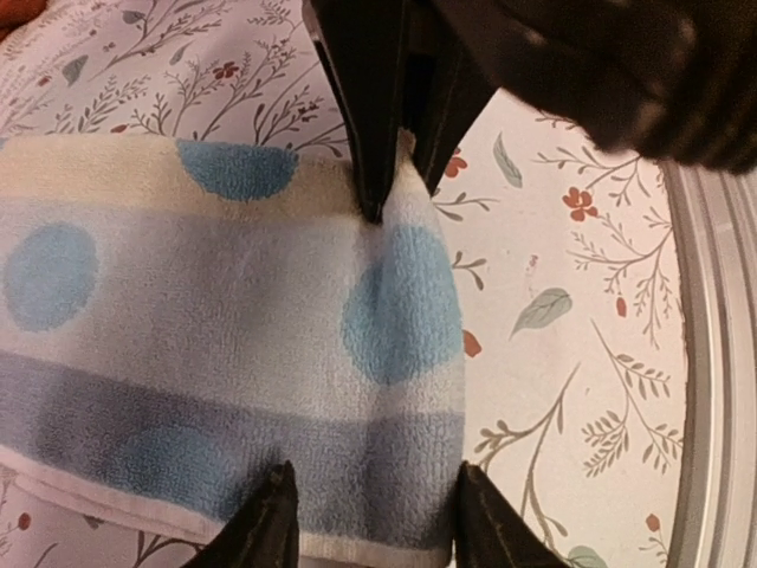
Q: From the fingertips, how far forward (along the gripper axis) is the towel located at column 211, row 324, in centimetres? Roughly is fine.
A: 4cm.
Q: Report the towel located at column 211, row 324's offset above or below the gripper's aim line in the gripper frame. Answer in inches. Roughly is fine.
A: 1in up.
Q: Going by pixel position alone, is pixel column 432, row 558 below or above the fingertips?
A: Below.
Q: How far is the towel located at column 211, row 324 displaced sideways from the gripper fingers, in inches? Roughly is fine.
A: 2in left.
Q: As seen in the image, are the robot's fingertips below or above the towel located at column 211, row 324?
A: Below.
